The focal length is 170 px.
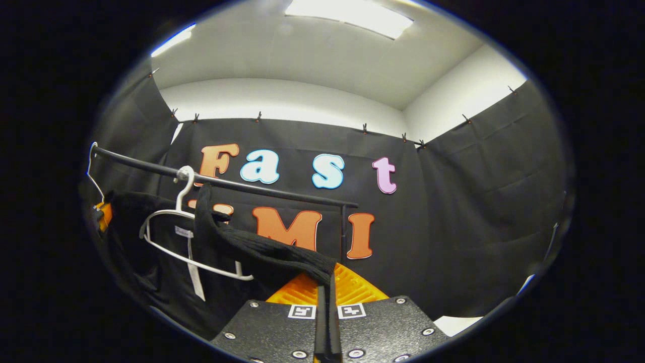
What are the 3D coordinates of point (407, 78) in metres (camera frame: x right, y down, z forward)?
(1.131, -1.634, 1.472)

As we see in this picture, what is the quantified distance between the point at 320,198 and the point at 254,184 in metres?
0.60

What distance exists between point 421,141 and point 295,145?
109.9 centimetres

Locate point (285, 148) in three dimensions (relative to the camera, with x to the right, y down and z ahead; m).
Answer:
(-0.245, -0.270, 0.994)

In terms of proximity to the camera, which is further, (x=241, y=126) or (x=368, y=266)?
(x=241, y=126)

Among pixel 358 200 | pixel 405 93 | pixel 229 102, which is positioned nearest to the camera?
pixel 358 200

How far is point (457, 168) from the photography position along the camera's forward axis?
0.86 meters

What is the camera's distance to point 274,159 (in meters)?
0.96

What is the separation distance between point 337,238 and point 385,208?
0.37m

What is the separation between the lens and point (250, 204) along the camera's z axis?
0.79m

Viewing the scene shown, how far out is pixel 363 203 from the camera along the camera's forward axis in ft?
3.03

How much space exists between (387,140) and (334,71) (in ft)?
4.39

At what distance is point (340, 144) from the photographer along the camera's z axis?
1.08 m

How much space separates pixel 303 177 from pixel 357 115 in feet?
3.70

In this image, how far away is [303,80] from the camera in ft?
5.58

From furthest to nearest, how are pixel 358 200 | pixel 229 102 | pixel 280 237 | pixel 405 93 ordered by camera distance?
pixel 405 93
pixel 229 102
pixel 358 200
pixel 280 237

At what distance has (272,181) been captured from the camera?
893 millimetres

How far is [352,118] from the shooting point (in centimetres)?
153.0

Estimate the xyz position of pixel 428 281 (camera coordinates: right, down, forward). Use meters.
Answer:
(0.728, 0.751, 0.737)

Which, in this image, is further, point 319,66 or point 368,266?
point 319,66

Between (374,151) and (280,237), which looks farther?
(374,151)

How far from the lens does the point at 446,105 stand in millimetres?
1319

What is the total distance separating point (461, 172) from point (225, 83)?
8.202 ft
